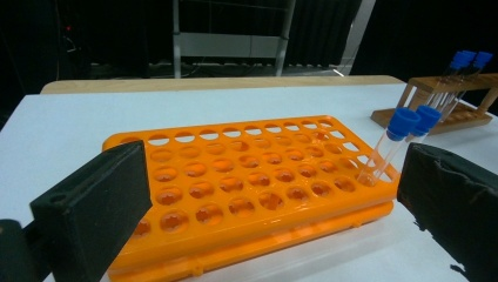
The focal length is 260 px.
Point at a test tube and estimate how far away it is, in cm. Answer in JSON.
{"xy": [405, 119], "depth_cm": 17.0}
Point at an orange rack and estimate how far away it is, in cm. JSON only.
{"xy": [256, 190], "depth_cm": 18.8}
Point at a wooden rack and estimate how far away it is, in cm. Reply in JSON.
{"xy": [468, 116], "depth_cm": 45.0}
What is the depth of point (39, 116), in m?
0.307
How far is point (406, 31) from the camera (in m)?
1.221
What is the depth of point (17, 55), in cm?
107.7
